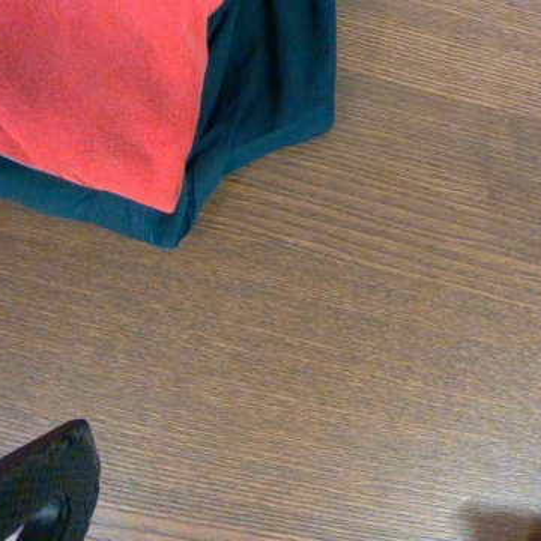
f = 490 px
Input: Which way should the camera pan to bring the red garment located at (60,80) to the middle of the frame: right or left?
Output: left
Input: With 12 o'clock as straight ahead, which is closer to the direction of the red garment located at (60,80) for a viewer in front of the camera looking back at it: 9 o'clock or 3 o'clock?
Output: 3 o'clock
